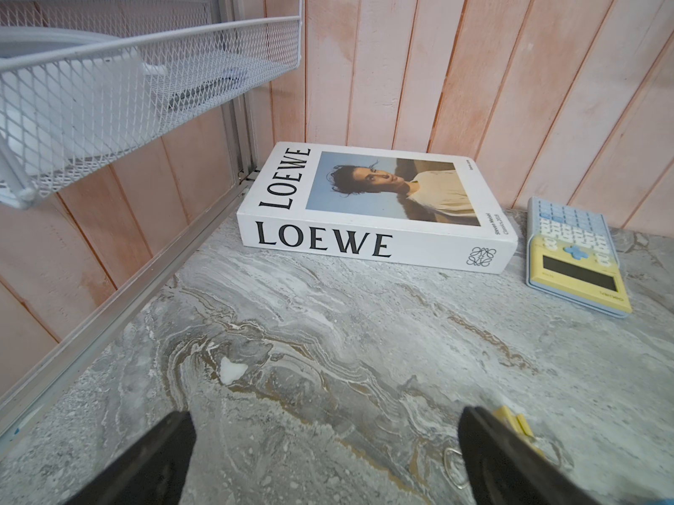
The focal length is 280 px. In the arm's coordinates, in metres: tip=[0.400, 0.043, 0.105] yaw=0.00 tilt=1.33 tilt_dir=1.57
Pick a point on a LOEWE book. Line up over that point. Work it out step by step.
LOEWE book: pixel (366, 209)
Going straight down, the gripper lands at: (320, 494)
Error right in the image ~ 0.041 m
Error up in the image ~ 0.206 m
Image right, in the arm's axes = (cos(yaw), sin(yaw)) = (cos(0.00), sin(0.00)) = (1.000, 0.000)
Image up, in the arm's axes = (-sin(yaw), cos(yaw)) = (0.000, 1.000)
Move = error right * image right + error up * image up = 0.041 * (1.000, 0.000) + 0.206 * (0.000, 1.000) = (0.041, 0.206) m
New position = tip + move = (0.400, 0.043) + (0.041, 0.206) = (0.441, 0.249) m
Length of the move = sqrt(0.041**2 + 0.206**2) = 0.210 m
Lined up already (within 0.02 m)? 0.210 >= 0.02, so no
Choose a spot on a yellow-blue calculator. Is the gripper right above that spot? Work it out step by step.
Yellow-blue calculator: pixel (572, 258)
Going straight down, the gripper lands at: (320, 494)
Error right in the image ~ 0.248 m
Error up in the image ~ 0.176 m
Image right, in the arm's axes = (cos(yaw), sin(yaw)) = (cos(0.00), sin(0.00)) = (1.000, 0.000)
Image up, in the arm's axes = (-sin(yaw), cos(yaw)) = (0.000, 1.000)
Move = error right * image right + error up * image up = 0.248 * (1.000, 0.000) + 0.176 * (0.000, 1.000) = (0.248, 0.176) m
New position = tip + move = (0.400, 0.043) + (0.248, 0.176) = (0.648, 0.219) m
Length of the move = sqrt(0.248**2 + 0.176**2) = 0.304 m
Lined up (within 0.02 m)? 0.304 >= 0.02, so no
